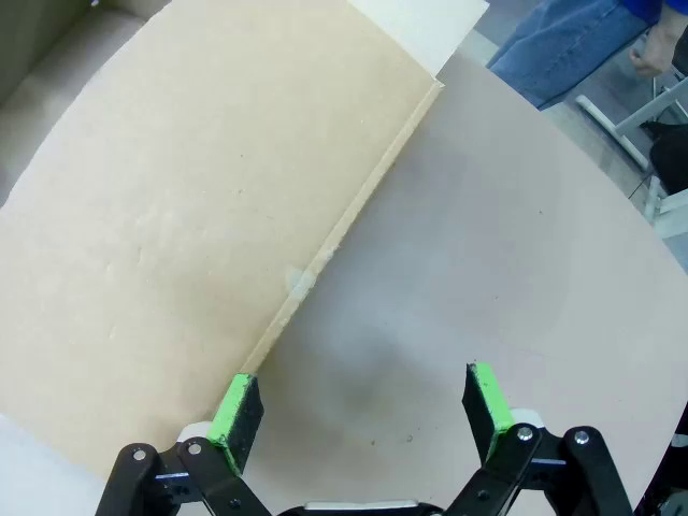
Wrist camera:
Guess how far the spot at (194, 14) is from the lens.

12.8 cm.

Say whether the spot at (291, 90) is located less than 6 cm from the camera that shot this. Answer yes or no.

No.

Looking at this photo, what's the depth of the spot at (434, 69)?

19.1 cm.

Which has the larger depth value, the spot at (261, 195) or the spot at (403, 185)?

The spot at (403, 185).

whats closer to the camera the spot at (333, 178) or the spot at (92, 40)

The spot at (333, 178).

Please estimate how far the spot at (261, 195) lies from the spot at (194, 14).

8.4 cm.

